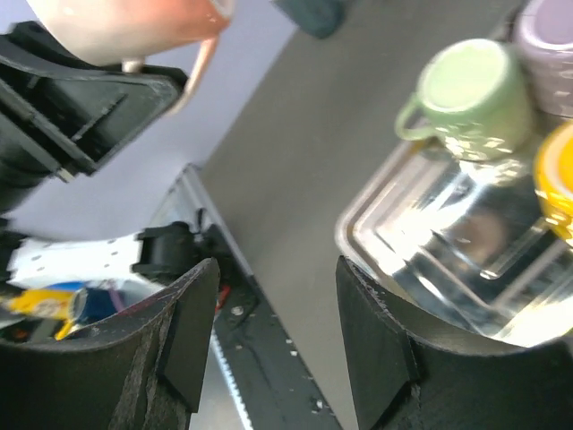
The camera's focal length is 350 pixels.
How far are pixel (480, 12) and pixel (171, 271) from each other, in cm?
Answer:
50 cm
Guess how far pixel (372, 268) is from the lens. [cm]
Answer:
41 cm
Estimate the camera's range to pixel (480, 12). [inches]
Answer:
16 in
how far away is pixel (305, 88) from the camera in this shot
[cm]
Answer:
59 cm
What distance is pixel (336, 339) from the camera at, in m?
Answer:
0.42 m
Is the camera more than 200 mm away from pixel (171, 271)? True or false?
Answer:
true
